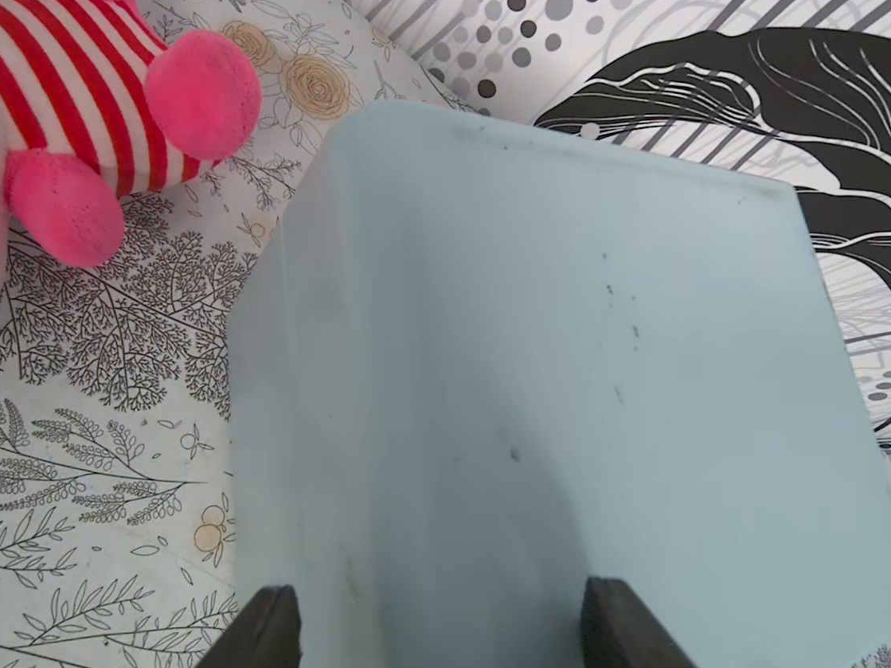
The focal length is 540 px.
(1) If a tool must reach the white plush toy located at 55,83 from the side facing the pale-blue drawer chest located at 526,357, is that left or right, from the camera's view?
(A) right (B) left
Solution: A
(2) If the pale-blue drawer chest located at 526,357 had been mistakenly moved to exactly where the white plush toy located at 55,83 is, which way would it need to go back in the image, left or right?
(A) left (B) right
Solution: B
